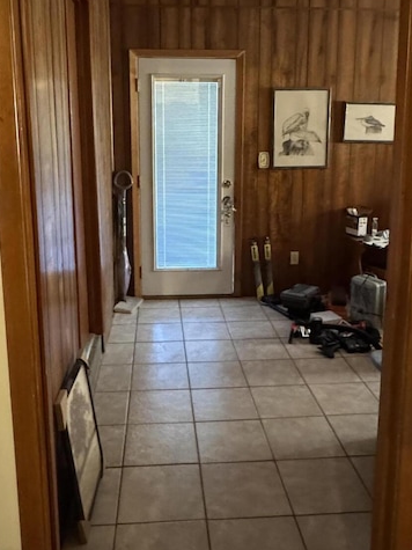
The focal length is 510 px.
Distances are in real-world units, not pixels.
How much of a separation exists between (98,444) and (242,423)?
0.74 m

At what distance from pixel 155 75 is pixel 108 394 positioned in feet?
8.16

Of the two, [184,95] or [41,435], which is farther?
[184,95]

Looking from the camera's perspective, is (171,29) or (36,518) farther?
(171,29)

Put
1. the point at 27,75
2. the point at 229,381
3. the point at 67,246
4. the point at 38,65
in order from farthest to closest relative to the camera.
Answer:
the point at 229,381, the point at 67,246, the point at 38,65, the point at 27,75

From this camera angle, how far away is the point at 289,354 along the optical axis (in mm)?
3331

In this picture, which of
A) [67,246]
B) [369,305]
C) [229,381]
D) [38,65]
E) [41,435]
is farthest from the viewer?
[369,305]

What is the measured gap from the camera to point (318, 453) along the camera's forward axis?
2337 mm

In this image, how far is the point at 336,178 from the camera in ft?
14.1

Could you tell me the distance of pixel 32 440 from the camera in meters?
1.23

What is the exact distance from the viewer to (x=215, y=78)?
396cm

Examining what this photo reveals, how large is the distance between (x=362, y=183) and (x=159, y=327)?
84.4 inches

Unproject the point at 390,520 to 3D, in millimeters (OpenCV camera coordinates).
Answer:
(477, 627, 1385)

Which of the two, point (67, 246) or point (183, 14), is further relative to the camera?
point (183, 14)

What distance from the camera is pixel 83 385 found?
213 cm

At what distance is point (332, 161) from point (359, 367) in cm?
190

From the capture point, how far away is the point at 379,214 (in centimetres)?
447

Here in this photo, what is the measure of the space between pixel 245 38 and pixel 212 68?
0.36 meters

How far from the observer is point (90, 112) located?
2.82m

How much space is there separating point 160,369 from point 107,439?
0.73m

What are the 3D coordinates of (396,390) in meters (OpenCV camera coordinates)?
(0.48, 0.28, 1.30)

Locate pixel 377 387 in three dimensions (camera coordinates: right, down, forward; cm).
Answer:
(96, 62, 292)

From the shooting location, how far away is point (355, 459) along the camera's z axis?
2301 mm
